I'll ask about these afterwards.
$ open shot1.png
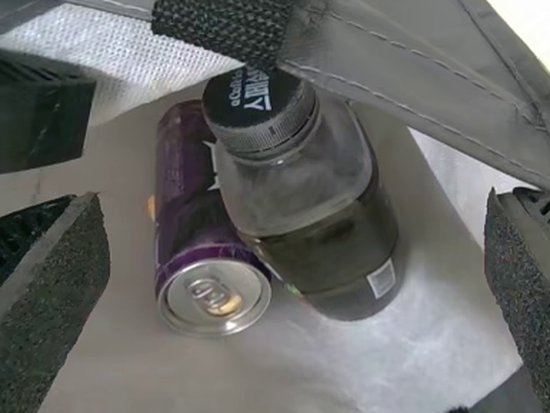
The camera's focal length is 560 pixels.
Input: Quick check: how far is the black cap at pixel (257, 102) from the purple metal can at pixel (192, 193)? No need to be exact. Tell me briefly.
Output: About 11 cm.
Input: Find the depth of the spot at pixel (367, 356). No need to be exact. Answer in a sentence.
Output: The depth is 30 cm.
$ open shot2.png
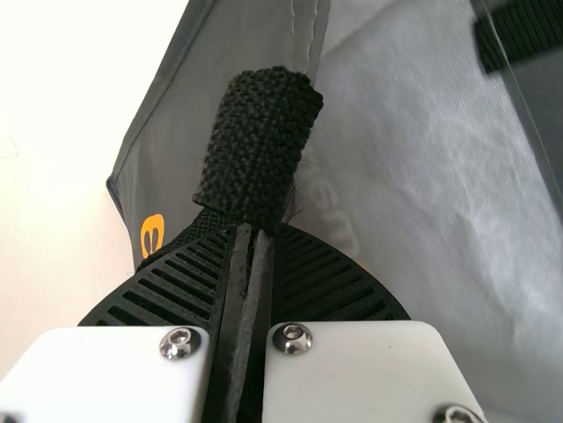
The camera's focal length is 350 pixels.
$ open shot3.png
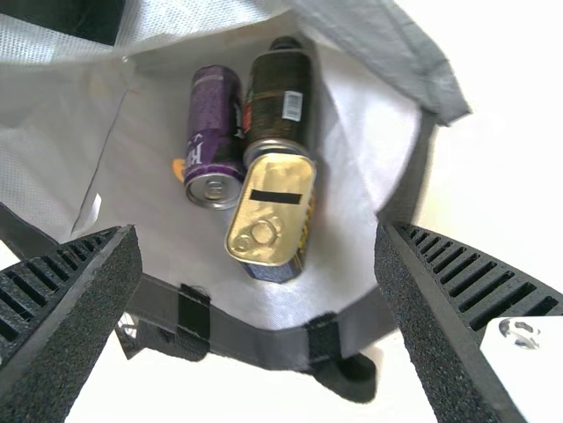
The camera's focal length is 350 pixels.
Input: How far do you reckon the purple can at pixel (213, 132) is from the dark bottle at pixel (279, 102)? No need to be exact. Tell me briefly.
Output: roughly 7 cm
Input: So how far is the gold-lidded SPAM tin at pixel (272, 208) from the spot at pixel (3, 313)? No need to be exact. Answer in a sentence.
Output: It comes to 21 cm.
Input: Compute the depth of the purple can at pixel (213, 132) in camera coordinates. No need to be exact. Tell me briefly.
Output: Maybe 32 cm.
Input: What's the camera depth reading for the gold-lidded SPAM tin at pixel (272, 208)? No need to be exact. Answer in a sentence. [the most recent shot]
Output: The gold-lidded SPAM tin at pixel (272, 208) sits about 27 cm away.
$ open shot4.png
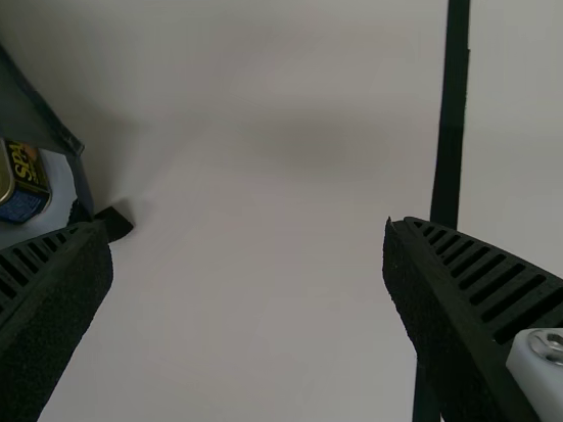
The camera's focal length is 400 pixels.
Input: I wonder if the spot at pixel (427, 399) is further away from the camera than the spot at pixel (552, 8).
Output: no
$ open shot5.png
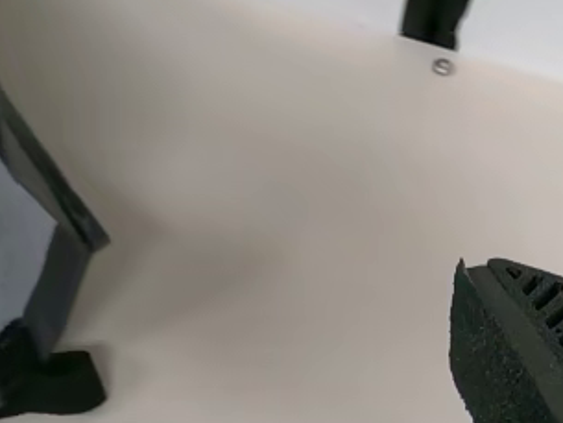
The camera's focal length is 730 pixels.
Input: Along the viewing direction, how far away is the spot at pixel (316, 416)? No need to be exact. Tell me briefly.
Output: Approximately 34 cm.
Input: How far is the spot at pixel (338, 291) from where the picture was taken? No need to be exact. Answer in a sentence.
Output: It's roughly 38 cm from the lens.
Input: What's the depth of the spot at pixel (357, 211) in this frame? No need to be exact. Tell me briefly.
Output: Approximately 41 cm.
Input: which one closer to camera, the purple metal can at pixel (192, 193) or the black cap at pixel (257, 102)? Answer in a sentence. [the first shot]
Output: The black cap is in front.
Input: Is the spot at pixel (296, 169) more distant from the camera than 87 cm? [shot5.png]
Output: no
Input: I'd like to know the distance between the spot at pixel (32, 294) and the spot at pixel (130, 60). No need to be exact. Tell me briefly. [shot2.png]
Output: Close to 31 cm.
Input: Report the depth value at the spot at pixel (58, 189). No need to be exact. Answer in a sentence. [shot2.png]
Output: It's 39 cm away.
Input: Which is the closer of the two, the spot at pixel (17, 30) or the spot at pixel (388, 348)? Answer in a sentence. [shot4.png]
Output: That would be the spot at pixel (388, 348).
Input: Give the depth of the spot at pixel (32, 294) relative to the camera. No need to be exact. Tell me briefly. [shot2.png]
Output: 35 cm.
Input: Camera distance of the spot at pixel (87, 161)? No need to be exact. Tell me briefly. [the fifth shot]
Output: Estimated at 43 cm.
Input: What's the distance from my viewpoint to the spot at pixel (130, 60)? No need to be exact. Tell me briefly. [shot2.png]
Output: About 46 cm from the camera.
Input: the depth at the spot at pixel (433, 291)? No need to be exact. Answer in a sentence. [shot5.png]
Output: It's about 38 cm away.
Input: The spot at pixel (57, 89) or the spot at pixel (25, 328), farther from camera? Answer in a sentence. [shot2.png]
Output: The spot at pixel (57, 89) is more distant.
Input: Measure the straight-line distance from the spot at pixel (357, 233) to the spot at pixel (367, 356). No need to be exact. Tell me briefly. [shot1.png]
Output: Straight line: 9 cm.
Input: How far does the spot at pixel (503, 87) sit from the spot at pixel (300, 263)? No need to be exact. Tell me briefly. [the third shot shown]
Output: 28 cm
